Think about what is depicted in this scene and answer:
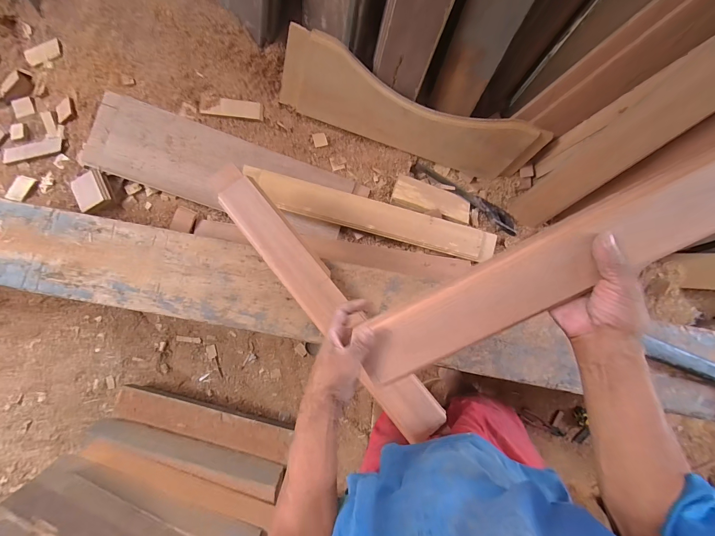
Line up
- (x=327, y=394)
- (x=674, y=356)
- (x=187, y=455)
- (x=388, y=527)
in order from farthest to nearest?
(x=187, y=455) > (x=674, y=356) > (x=327, y=394) > (x=388, y=527)

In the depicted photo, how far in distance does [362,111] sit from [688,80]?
653mm

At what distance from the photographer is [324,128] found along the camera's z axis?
2.916 feet

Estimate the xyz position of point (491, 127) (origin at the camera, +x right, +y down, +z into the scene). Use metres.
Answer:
(0.357, -0.373, 0.832)

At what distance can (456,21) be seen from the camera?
27.07 inches

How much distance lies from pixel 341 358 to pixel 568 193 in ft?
2.714

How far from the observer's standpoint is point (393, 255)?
0.860 m

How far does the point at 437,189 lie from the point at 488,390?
0.835 m

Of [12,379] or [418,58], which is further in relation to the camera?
[12,379]

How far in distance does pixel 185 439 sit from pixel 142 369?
0.385 m

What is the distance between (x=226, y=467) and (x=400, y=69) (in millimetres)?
1326

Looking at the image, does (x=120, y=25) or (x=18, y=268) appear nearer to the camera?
(x=18, y=268)

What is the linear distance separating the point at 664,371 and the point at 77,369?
6.262 ft

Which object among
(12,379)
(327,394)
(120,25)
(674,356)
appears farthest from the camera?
(12,379)

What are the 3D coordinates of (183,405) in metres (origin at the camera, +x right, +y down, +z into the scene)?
(-0.636, 0.502, 1.141)

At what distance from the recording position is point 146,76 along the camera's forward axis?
813 millimetres

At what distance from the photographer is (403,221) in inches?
33.80

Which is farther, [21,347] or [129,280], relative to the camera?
[21,347]

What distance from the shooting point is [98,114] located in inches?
31.96

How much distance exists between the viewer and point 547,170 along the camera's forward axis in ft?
3.039

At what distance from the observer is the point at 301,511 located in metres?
0.356

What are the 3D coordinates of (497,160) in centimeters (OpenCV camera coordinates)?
(41.5, -32.1, 92.9)

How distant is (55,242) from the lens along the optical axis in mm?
670
